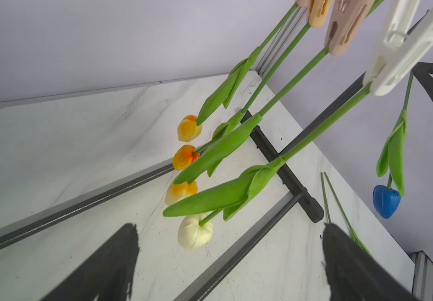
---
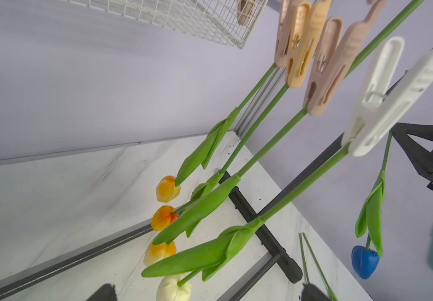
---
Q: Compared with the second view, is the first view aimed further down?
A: Yes
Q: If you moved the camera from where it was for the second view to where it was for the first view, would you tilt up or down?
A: Down
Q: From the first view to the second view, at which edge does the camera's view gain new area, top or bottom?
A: Top
